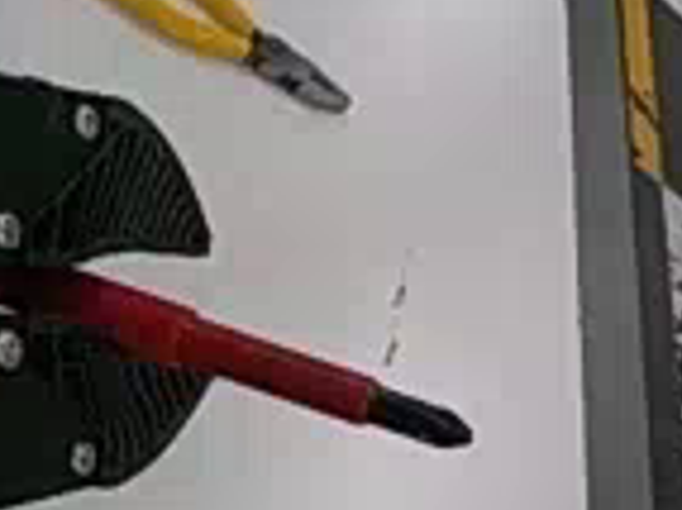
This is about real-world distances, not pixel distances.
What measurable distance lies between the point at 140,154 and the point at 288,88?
36.6 cm

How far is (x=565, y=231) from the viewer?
66.0 centimetres

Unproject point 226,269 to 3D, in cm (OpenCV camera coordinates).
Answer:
(-4.8, 0.7, 47.6)

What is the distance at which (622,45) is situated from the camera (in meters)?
2.668

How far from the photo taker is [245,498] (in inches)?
16.80

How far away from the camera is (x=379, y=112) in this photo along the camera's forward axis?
59.9 centimetres

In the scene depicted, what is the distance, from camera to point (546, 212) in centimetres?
65.6

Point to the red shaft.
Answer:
(274, 369)

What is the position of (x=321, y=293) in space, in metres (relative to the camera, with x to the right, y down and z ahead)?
(-0.007, 0.018, 0.504)

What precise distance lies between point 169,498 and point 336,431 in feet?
0.294

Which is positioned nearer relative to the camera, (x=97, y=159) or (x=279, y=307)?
(x=97, y=159)

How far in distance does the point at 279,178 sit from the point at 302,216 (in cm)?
2.2

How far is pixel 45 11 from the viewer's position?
0.484 meters

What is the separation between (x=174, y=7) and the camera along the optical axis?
51.8 cm

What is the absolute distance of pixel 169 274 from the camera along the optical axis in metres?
0.456

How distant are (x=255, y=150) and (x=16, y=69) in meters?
0.113
